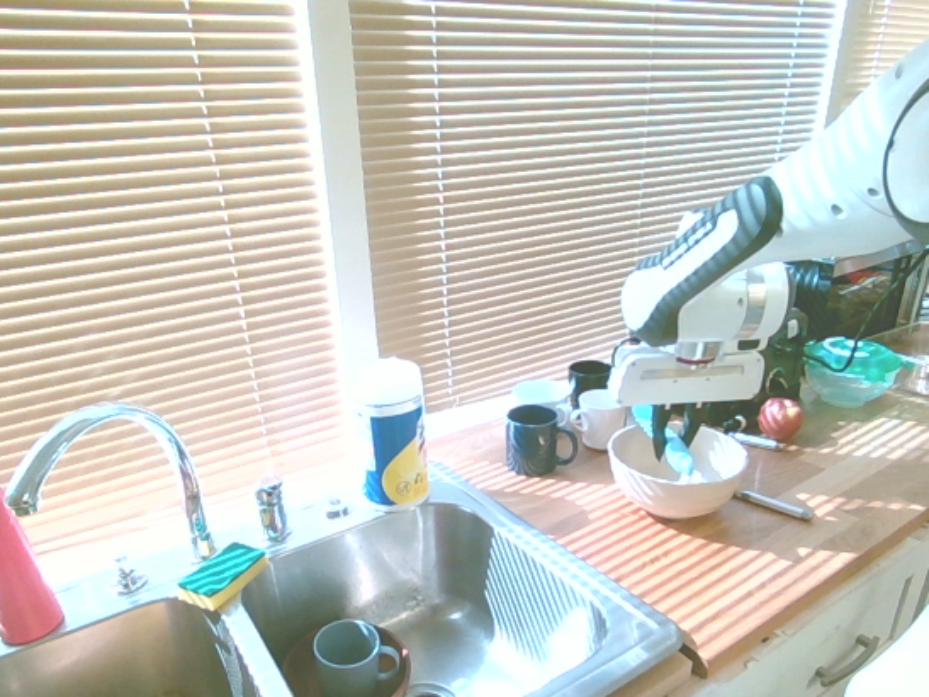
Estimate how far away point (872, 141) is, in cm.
46.4
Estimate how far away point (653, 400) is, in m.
0.885
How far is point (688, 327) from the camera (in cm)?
70.7
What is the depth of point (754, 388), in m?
0.885
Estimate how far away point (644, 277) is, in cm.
70.2
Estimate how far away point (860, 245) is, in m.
0.523
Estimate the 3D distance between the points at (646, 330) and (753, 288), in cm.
11.3
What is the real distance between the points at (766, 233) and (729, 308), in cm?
16.2
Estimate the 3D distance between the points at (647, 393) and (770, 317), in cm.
20.2
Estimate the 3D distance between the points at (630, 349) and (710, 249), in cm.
27.1
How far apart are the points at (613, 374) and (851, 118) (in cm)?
43.1
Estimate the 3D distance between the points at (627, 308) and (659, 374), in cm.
17.6
